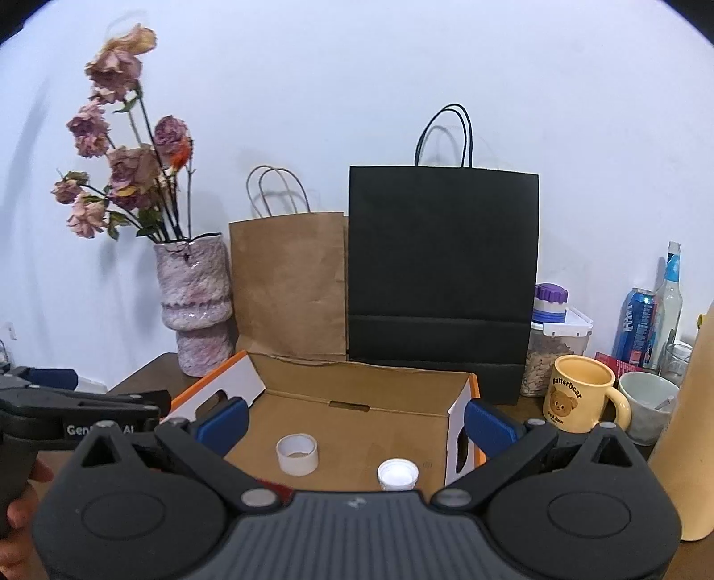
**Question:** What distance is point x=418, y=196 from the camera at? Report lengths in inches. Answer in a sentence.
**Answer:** In this image, the depth of point x=418, y=196 is roughly 15.5 inches.

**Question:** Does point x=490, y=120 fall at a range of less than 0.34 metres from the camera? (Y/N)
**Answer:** N

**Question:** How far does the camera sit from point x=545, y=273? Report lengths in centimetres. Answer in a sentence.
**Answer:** Relative to the camera, point x=545, y=273 sits at a depth of 49.4 centimetres.

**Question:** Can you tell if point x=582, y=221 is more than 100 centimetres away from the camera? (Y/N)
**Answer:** N

